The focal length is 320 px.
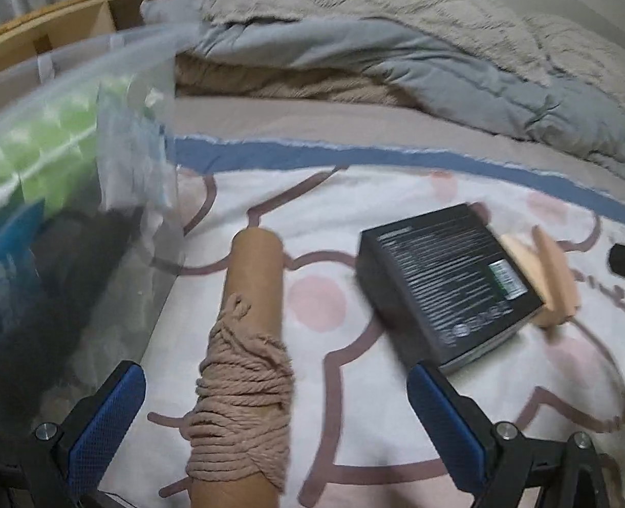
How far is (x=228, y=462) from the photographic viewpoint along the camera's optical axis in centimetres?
11.9

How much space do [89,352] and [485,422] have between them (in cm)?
19.5

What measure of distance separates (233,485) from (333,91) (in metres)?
0.57

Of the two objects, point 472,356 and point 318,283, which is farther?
point 318,283

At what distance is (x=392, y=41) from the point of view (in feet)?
1.39

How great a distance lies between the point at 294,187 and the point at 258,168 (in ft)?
0.23

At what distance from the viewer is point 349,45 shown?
43.3 centimetres

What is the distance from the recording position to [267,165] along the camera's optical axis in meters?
0.34

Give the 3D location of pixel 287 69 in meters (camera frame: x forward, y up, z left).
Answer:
(0.500, 0.336, 0.035)

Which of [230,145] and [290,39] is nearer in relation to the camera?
[230,145]

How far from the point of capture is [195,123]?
46.4 cm

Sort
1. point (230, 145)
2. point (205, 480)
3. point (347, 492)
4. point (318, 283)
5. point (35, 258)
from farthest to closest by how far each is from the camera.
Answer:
point (230, 145) > point (318, 283) > point (347, 492) > point (205, 480) > point (35, 258)

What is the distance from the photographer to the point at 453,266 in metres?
0.18

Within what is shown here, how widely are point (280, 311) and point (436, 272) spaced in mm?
102

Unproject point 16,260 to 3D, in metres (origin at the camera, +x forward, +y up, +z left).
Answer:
(0.078, 0.000, 0.109)

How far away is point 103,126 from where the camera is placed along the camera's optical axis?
11.9 cm

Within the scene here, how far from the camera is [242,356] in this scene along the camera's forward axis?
0.16m
